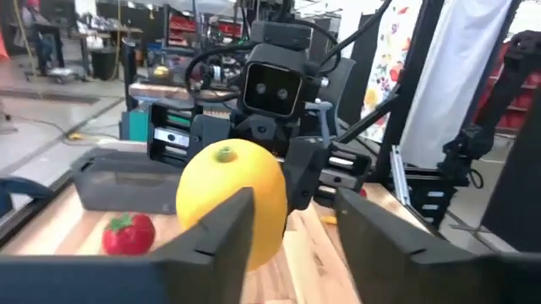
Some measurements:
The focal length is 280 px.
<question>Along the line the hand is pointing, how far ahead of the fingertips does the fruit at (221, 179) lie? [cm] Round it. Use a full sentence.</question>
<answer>The fruit at (221, 179) lies ahead of the gripper tips, along the gripper axis, by 1 centimeter.</answer>
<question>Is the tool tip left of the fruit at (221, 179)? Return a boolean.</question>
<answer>false</answer>
